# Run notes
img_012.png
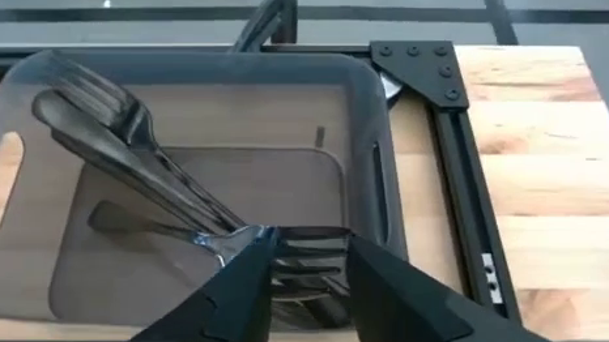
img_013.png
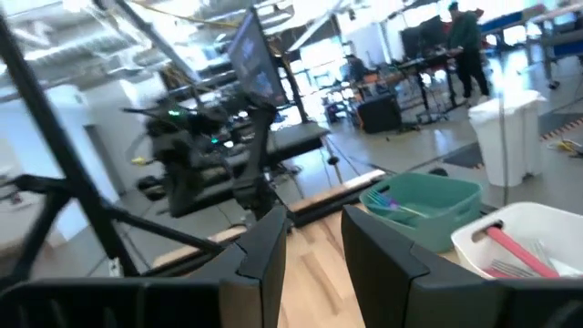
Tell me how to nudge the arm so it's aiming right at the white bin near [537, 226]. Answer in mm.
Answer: right by 325 mm, then down by 160 mm
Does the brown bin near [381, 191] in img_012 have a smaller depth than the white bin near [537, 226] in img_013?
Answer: yes
